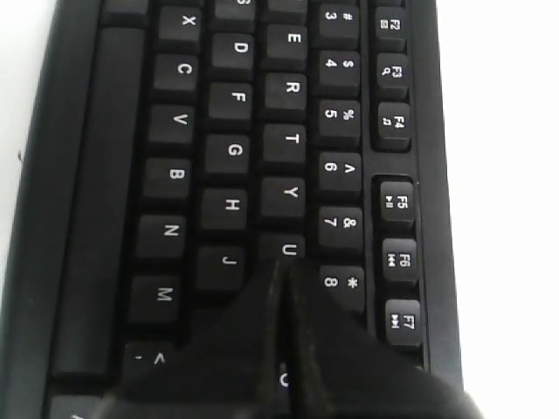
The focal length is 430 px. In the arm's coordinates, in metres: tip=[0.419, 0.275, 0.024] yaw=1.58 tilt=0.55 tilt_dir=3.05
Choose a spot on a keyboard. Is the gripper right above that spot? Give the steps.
Keyboard: at (214, 137)
Where the gripper would land: (279, 308)
Error right in the picture: about -0.023 m
Error up in the picture: about 0.056 m
Picture right, in the arm's axes = (cos(yaw), sin(yaw)) = (cos(1.58), sin(1.58)) = (-0.009, 1.000)
Picture up, in the arm's axes = (-sin(yaw), cos(yaw)) = (-1.000, -0.009)
Move = error right * picture right + error up * picture up = -0.023 * (-0.009, 1.000) + 0.056 * (-1.000, -0.009) = (-0.056, -0.024) m
Target = tip + move = (0.419, 0.275) + (-0.056, -0.024) = (0.363, 0.251) m
Length of the move = sqrt((-0.056)^2 + (-0.024)^2) = 0.061 m
Lined up (within 0.02 m)? 0.061 >= 0.02, so no
